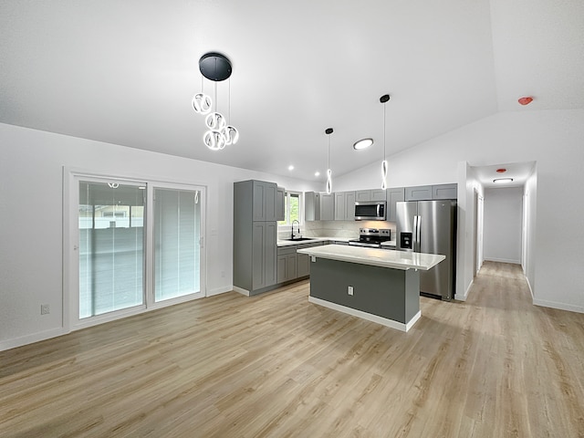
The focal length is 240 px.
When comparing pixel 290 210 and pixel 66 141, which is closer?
pixel 66 141

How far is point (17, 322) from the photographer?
2.78 meters

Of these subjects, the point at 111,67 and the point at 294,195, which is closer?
the point at 111,67

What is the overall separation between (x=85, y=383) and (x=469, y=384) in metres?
3.48

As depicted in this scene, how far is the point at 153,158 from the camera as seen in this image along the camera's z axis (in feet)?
12.6

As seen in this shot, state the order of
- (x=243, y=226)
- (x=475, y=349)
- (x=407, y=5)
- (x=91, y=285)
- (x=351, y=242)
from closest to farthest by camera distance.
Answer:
1. (x=407, y=5)
2. (x=475, y=349)
3. (x=91, y=285)
4. (x=243, y=226)
5. (x=351, y=242)

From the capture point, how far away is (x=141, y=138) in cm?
341

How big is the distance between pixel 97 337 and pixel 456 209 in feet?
19.5

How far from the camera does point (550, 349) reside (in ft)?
9.14

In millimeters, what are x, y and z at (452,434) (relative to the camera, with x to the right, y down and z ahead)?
(1107, 1492, 1685)

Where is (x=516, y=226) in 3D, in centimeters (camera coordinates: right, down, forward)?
(717, 25, 777)

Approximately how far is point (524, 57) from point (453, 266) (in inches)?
127

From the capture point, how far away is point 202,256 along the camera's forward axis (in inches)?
179

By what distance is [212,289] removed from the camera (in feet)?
15.3

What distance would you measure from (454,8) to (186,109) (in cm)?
298

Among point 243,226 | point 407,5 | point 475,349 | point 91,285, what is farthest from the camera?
point 243,226

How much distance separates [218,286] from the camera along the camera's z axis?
4762 mm

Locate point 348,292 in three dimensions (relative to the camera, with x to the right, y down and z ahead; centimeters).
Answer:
(87, 114, 378)

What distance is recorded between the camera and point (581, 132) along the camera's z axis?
3.88 m

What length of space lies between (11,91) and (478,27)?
468 cm

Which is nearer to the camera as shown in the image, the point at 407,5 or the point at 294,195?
the point at 407,5

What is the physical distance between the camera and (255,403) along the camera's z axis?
1969 millimetres

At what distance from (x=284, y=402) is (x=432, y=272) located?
12.1 ft
